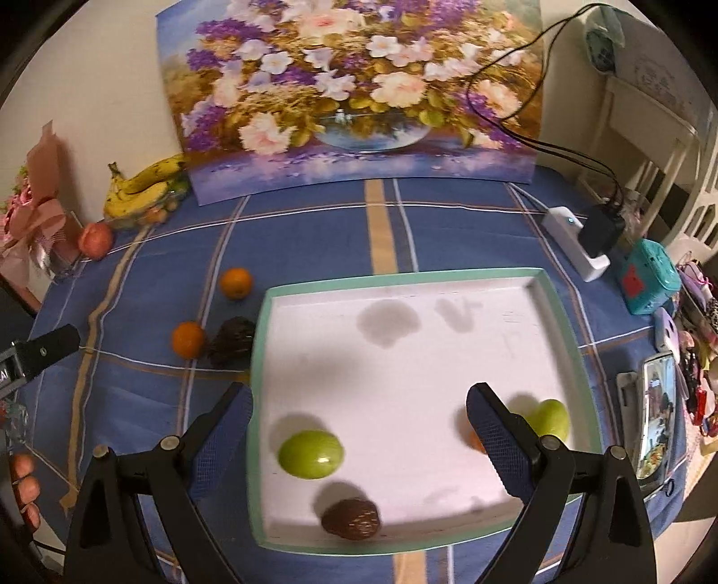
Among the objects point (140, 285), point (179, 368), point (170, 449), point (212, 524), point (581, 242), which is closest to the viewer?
point (170, 449)

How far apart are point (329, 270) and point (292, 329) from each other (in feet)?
0.247

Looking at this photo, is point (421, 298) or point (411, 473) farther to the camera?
point (421, 298)

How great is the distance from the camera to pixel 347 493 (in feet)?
0.588

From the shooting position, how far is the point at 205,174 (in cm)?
36.2

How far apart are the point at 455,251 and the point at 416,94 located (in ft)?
0.764

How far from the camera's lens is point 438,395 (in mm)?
217

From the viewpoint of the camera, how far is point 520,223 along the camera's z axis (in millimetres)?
326

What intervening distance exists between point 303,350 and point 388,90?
351 mm

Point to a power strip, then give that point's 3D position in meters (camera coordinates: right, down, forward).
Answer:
(570, 241), at (0.283, -0.090, 0.280)

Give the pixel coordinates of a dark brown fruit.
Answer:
(351, 519)

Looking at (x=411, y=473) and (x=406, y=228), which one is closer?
(x=411, y=473)

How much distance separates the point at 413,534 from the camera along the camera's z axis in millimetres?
157

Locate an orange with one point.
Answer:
(472,443)

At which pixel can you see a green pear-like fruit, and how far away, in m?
(550, 420), 0.161 m

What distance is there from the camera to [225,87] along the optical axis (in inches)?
10.49

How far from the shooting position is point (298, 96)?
293 mm

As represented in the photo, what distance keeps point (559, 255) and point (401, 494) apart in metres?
0.340

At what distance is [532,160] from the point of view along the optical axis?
13.53 inches

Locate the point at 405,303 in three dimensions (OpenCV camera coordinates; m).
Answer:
(0.046, -0.004, 0.266)

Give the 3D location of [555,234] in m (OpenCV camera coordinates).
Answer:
(0.276, -0.104, 0.305)
